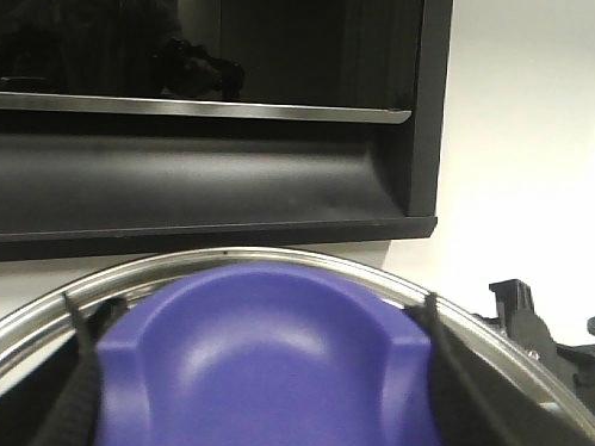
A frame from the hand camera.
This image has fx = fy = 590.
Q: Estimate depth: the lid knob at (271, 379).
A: 4.2 in.
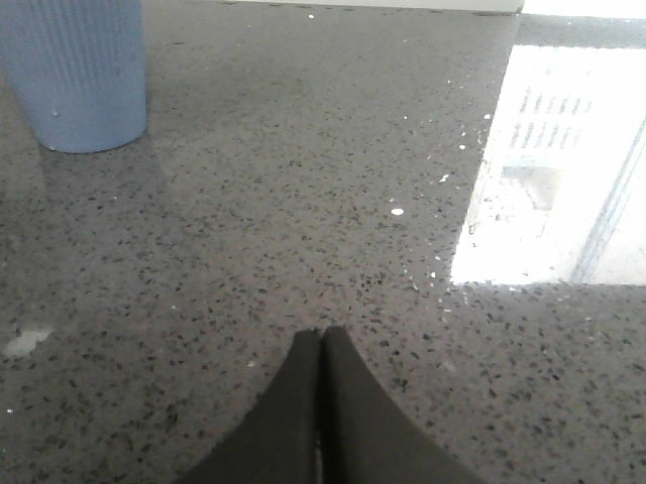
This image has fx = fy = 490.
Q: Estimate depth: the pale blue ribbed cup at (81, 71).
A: 9.1 in.
